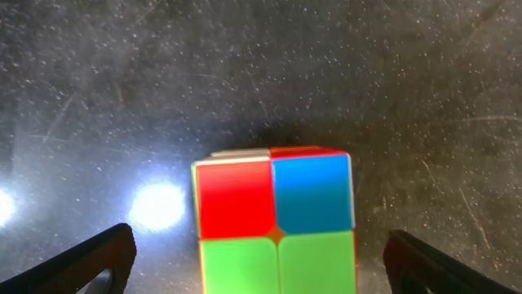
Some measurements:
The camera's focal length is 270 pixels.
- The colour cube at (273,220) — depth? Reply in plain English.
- About 8.5 centimeters.
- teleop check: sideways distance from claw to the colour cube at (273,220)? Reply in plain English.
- Just about 0.4 centimeters to the right.
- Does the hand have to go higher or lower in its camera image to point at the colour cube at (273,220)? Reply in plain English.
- It has to go up to point at the colour cube at (273,220).
